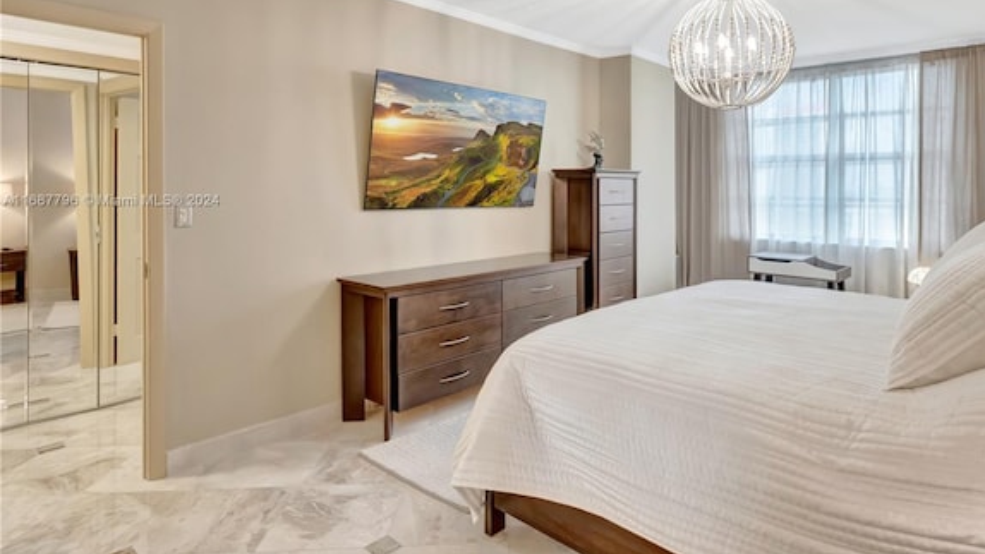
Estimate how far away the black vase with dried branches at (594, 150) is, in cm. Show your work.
Edge pixels: (595, 131), (593, 168)
Physical size ≈ 31.6 cm
Size in the image = √((595 - 593)² + (168 - 131)²) = 37 px
Focal length ≈ 580 px
Distance = focal length × physical size / size in the image = 580 × 31.6 / 37 = 495.4 cm
